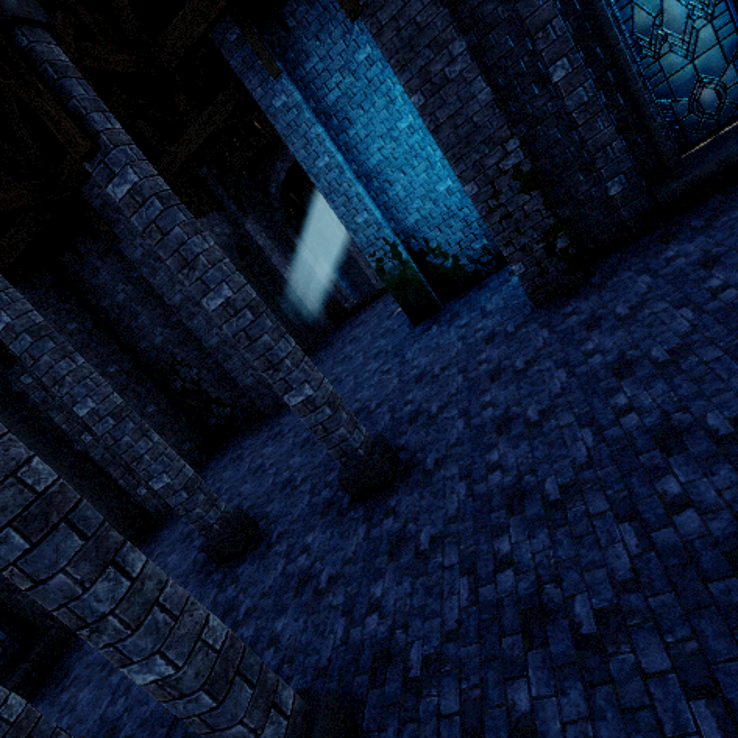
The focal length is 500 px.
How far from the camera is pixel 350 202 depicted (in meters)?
11.9

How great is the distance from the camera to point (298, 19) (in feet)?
35.6

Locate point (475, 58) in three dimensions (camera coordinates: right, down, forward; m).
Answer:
(1.56, -4.65, 8.16)

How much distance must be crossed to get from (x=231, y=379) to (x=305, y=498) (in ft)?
23.8

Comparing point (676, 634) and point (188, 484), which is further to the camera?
point (188, 484)

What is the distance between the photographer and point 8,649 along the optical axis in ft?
28.8

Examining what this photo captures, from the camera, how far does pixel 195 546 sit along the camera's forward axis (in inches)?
384

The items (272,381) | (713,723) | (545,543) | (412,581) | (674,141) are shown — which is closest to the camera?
(713,723)

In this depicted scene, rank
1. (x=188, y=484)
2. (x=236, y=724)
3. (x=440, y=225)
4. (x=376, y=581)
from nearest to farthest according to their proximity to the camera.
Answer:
(x=236, y=724) < (x=376, y=581) < (x=188, y=484) < (x=440, y=225)

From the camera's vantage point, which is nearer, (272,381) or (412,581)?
(412,581)

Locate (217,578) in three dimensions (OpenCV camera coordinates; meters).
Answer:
(-2.57, 3.54, 7.97)

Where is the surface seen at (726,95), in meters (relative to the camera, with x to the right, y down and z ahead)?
(5.31, -4.04, 8.30)

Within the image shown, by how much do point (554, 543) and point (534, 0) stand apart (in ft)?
24.7

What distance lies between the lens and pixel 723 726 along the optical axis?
2.71 meters

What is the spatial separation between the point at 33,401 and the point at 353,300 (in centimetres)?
1460

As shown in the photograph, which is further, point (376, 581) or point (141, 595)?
point (376, 581)

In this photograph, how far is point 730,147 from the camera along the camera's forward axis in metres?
7.96

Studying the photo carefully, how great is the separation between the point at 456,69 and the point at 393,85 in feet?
12.2

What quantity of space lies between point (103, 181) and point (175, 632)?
5.11 metres

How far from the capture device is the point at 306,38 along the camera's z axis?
11.0 metres

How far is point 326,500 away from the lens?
25.9 feet

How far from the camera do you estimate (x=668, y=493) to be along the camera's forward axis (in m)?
4.22

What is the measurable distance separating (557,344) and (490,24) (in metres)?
4.81
